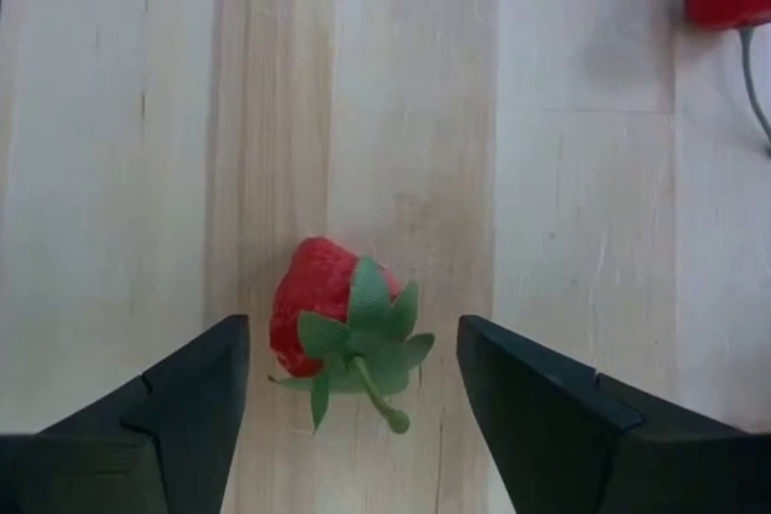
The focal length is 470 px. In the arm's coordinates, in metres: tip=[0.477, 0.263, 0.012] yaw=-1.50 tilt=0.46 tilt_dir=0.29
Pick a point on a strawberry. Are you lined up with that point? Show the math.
Strawberry: at (344, 311)
Going straight down, the gripper lands at: (368, 336)
Gap right in the picture ≈ -0.005 m
Gap up in the picture ≈ 0.006 m
Picture right, in the arm's axes = (cos(yaw), sin(yaw)) = (cos(-1.50), sin(-1.50)) = (0.071, -0.997)
Picture up, in the arm's axes = (-sin(yaw), cos(yaw)) = (0.997, 0.071)
Move = gap right × picture right + gap up × picture up = -0.005 × (0.071, -0.997) + 0.006 × (0.997, 0.071) = (0.006, 0.005) m
Target = tip + move = (0.477, 0.263) + (0.006, 0.005) = (0.483, 0.268) m
Length of the move = √(0.006² + 0.005²) = 0.008 m
Lined up (within 0.02 m)? 0.008 < 0.02, so yes
